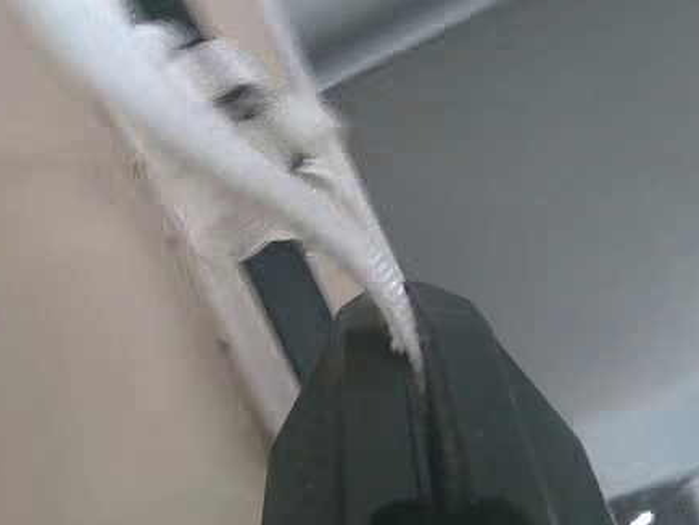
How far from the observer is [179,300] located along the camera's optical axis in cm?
22.9

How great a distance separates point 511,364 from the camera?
0.230ft

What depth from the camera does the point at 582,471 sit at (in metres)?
0.062

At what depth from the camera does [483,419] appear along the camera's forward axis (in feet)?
0.209

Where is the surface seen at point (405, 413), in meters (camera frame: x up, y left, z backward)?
(-0.016, -0.006, -0.065)

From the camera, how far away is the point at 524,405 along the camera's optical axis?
6.6cm

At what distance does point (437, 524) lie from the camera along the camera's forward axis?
62 millimetres

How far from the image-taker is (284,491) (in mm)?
61

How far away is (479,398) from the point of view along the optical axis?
6.5 cm

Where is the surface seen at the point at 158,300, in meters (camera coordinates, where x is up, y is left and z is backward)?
(-0.013, 0.065, -0.215)

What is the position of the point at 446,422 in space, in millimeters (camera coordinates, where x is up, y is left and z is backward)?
(-16, -10, -64)

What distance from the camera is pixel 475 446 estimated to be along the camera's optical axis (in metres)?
0.061
